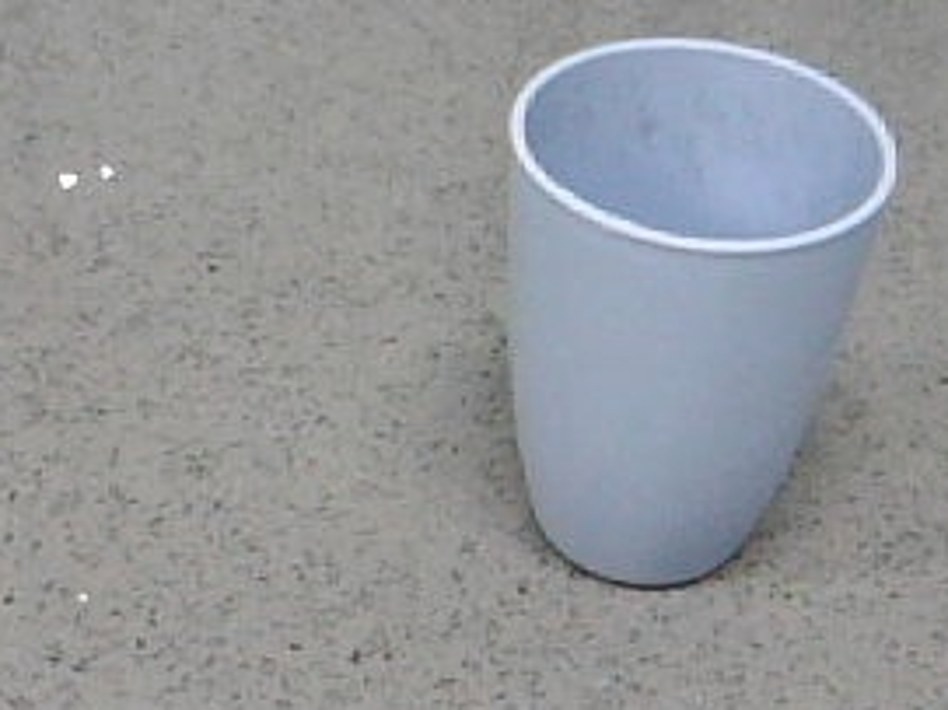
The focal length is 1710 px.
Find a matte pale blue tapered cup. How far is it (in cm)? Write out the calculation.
Position in the image: (704, 183)
Edges: (703, 40), (703, 575)
Apparent span = 575 - 40 = 535 px
Actual span ~ 11.9 cm
Depth = focal length * actual span / apparent span = 1710 * 11.9 / 535 = 38.0 cm
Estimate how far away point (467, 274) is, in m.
0.49
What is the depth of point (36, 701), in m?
0.36
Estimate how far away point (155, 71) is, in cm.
54.7
